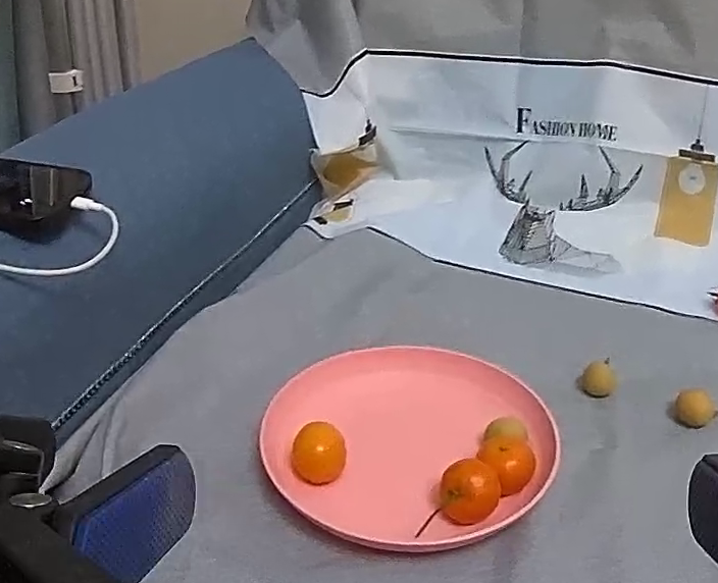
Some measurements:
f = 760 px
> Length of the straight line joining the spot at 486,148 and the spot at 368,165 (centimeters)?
Somewhere around 13.8 cm.
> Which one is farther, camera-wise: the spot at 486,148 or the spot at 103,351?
the spot at 486,148
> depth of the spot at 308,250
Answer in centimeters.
Roughly 77.1 cm.
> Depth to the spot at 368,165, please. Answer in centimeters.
It's 87.8 cm away.
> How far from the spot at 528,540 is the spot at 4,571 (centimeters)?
~41.2 cm
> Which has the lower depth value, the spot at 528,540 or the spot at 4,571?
It looks like the spot at 4,571 is nearer.
